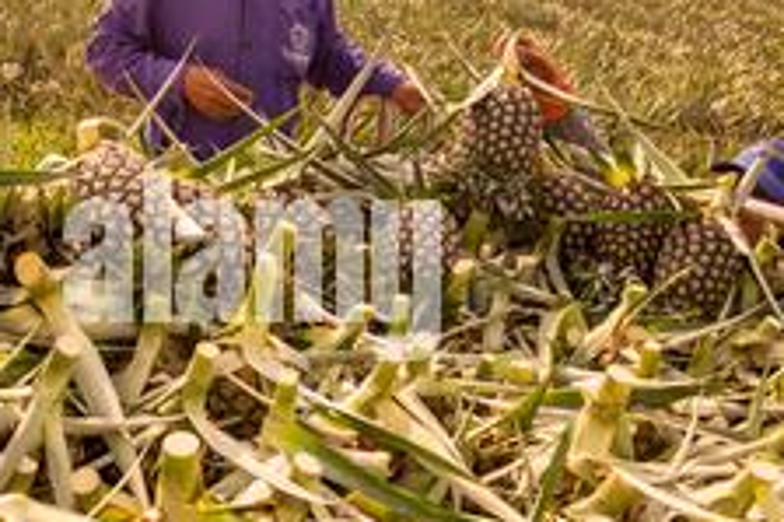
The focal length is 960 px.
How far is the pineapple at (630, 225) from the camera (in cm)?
193.0
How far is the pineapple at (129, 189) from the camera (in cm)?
140.3
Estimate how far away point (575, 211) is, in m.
1.972
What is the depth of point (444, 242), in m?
1.661
